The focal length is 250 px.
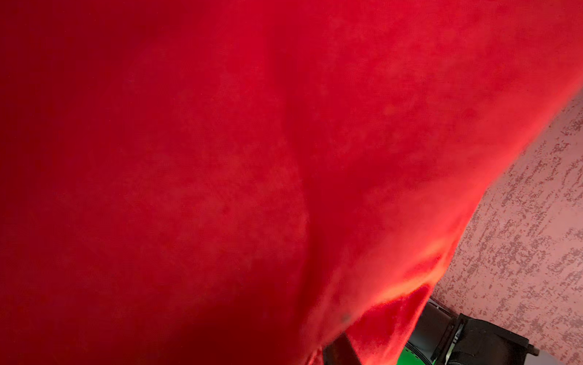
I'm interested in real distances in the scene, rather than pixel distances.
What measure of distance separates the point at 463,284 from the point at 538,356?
38.1 cm

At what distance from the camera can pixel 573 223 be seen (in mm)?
433

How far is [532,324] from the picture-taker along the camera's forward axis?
20.33 inches

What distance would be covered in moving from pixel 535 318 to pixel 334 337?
0.701 metres

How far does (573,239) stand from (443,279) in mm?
266

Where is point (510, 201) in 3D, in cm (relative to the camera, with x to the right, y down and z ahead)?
(44.3, 3.6, 48.8)

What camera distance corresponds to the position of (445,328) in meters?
0.306

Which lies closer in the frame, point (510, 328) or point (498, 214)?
point (498, 214)

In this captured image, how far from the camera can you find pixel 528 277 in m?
0.501

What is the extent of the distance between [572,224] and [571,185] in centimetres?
6.8

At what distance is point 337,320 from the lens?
80 millimetres

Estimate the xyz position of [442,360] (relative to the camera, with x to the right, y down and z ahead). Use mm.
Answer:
(177, 193, 282)

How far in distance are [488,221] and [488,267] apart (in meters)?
0.105

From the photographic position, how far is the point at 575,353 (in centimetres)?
47.7

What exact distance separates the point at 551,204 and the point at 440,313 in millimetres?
331

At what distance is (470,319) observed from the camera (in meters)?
0.301

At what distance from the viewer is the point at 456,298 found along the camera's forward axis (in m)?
0.620

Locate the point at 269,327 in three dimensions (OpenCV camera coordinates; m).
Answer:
(-0.006, 0.040, 0.073)

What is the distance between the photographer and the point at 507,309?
0.544 meters
